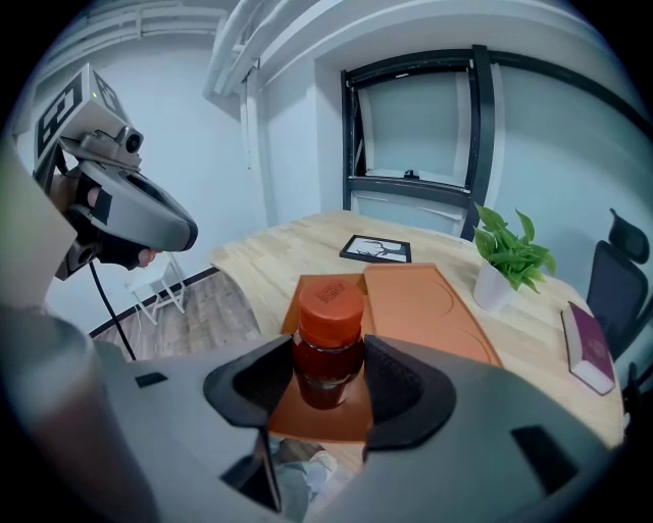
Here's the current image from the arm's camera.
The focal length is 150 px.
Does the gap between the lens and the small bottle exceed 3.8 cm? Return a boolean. True
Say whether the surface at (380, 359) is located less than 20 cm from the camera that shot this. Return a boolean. True
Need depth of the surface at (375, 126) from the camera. 94.2 cm.
